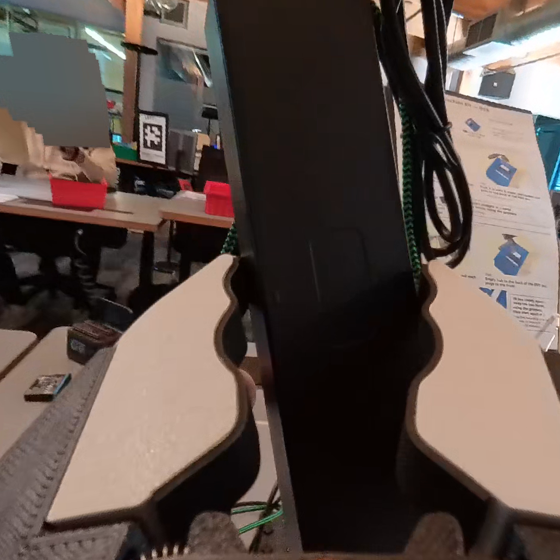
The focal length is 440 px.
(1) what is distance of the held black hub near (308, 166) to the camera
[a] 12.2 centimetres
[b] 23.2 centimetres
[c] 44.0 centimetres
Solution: a
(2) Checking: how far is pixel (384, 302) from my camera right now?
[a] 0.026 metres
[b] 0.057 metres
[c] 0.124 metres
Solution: c
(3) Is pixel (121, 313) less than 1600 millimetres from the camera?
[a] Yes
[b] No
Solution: a
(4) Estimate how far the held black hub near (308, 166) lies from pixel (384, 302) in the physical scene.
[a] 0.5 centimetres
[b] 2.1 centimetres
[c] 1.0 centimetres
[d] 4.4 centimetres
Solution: d
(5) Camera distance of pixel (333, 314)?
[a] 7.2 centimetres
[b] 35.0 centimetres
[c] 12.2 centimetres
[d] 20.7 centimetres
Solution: c
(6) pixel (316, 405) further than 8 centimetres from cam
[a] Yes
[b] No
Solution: a
